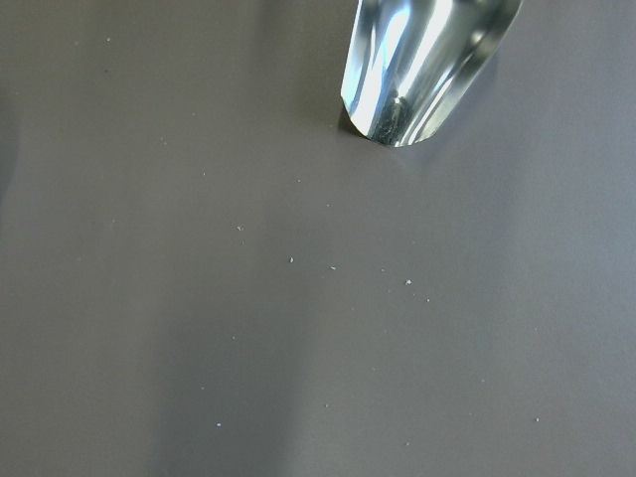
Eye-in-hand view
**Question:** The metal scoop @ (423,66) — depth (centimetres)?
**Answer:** 30 cm

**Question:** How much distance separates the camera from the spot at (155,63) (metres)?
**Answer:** 0.33 m

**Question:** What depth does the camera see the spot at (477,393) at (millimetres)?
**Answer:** 305 mm

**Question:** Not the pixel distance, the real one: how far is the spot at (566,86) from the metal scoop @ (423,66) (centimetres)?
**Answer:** 10 cm

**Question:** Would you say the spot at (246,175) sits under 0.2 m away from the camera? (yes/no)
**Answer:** no

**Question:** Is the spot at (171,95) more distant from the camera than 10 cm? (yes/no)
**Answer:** yes

